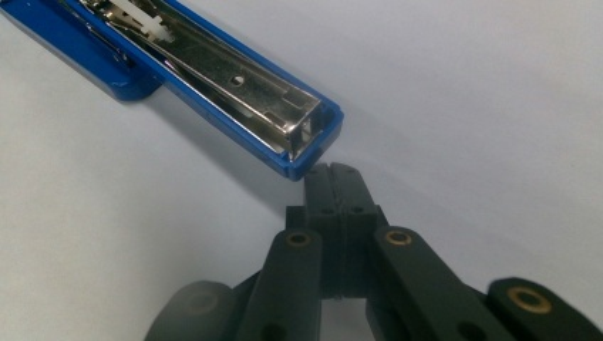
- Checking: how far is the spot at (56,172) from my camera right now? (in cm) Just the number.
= 12.0
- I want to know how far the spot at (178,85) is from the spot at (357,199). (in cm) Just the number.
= 6.7
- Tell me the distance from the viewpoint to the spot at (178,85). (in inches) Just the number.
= 3.9
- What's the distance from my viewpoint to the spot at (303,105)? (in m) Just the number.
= 0.086
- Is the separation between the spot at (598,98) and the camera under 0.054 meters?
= No.
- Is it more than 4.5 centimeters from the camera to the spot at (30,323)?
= Yes.
